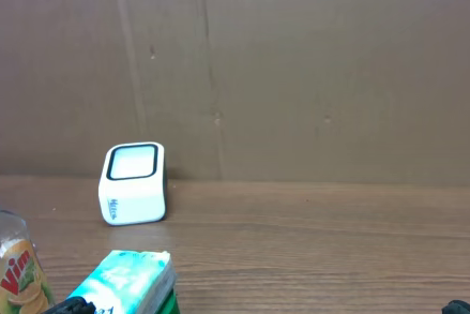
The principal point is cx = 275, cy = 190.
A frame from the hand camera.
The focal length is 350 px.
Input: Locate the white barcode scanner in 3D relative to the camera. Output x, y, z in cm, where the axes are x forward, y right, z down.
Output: (49.6, -20.3, -0.9)
